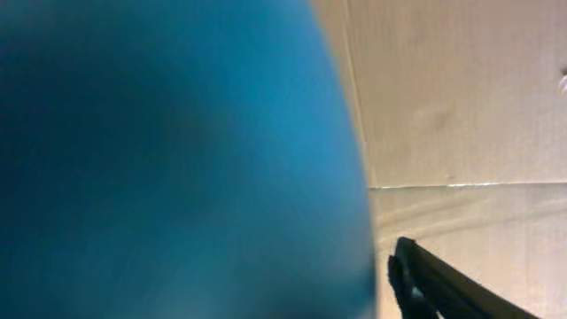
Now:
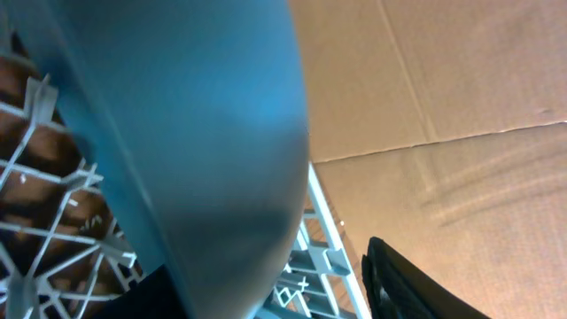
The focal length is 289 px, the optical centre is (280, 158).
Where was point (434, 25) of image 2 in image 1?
[389, 102]
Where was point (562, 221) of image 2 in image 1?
[449, 252]
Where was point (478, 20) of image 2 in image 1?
[419, 108]
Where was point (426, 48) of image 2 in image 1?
[381, 117]
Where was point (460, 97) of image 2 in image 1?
[398, 157]
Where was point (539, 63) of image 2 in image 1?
[451, 145]
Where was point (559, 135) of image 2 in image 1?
[455, 193]
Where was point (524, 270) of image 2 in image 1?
hidden
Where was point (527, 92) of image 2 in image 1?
[441, 162]
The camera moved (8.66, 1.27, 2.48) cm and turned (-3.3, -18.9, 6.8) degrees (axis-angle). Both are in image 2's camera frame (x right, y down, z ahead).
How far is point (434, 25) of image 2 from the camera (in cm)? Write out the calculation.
Match in image 1: (389, 102)
Lens distortion: small
Without the rotation = (389, 102) rotated by (3.3, 18.9, -6.8) degrees = (511, 49)
Shift in x = 511 - 434 = 77 px
Pixels from centre = 511 - 280 = 231 px
Depth = (focal length · move right - pixels from centre · move ahead) / shift = (289 · 8.66 - 231 · 2.48) / 77 = (2502.74 - 572.88) / 77 = 1929.86 / 77 = 25.1 cm
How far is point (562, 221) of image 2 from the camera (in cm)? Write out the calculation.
Match in image 1: (449, 252)
Lens distortion: small
Without the rotation = (449, 252) rotated by (3.3, 18.9, -6.8) degrees = (623, 228)
Shift in x = 623 - 562 = 61 px
Pixels from centre = 623 - 280 = 343 px
Depth = (focal length · move right - pixels from centre · move ahead) / shift = (289 · 8.66 - 343 · 2.48) / 61 = (2502.74 - 850.64) / 61 = 1652.1 / 61 = 27.1 cm
